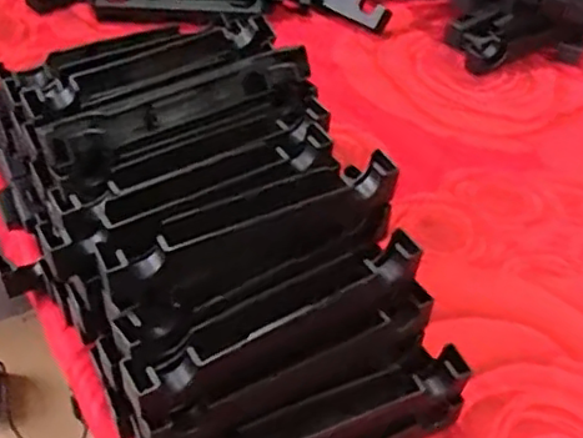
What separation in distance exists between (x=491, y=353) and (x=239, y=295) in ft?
0.755

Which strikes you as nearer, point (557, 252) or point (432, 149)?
point (557, 252)

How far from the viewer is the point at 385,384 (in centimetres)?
47.8

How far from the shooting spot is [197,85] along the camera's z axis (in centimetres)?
53.8

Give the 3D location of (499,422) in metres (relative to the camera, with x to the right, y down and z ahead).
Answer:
(0.145, 0.142, 0.522)

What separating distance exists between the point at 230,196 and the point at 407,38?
0.509 m

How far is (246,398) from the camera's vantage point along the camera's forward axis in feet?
1.446

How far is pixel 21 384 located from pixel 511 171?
0.602m

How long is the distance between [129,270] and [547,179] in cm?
46.8

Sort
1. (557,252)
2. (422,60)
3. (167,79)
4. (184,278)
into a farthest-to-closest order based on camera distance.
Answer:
(422,60) > (557,252) > (167,79) > (184,278)

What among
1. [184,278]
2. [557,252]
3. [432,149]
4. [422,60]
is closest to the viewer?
[184,278]

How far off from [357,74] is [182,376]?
528mm

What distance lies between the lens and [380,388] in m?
0.476

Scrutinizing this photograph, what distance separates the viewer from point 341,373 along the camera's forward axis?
46.6cm

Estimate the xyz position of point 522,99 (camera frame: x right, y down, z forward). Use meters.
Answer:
(0.256, -0.134, 0.824)

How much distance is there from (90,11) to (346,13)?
1.042 ft

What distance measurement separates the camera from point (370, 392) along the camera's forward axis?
47.5cm

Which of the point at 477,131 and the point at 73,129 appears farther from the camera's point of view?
the point at 477,131

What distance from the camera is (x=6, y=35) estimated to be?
2.789 feet

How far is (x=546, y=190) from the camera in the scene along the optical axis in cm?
71.8

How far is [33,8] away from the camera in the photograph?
2.936 feet

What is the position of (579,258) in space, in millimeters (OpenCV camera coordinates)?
(252, 35, 654)

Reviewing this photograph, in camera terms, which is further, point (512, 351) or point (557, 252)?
point (557, 252)
